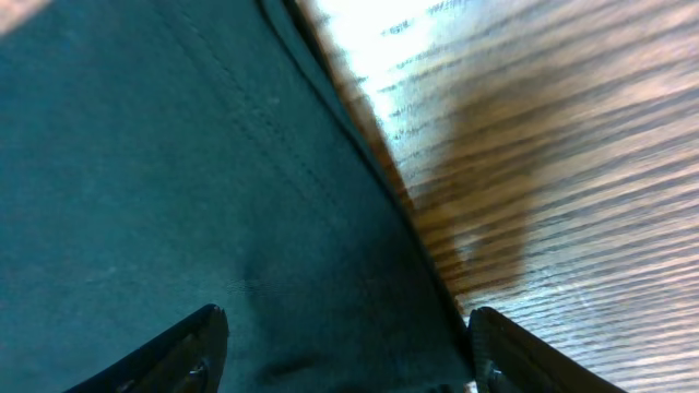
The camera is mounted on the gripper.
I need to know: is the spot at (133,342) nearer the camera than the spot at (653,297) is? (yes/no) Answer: no
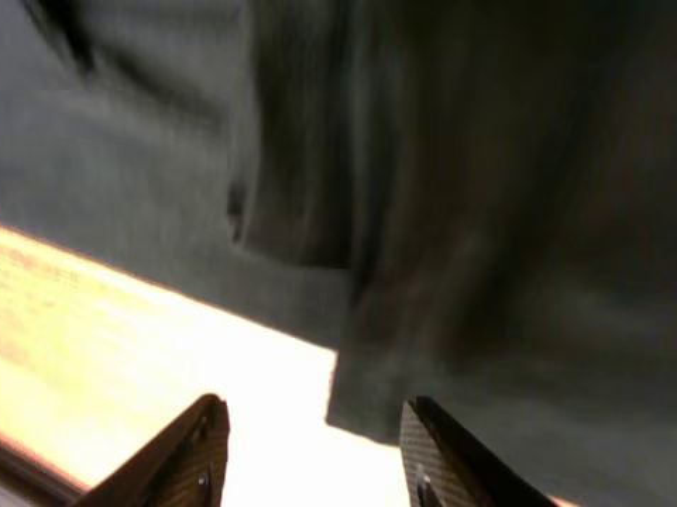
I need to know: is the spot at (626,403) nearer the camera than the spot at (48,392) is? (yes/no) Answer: yes
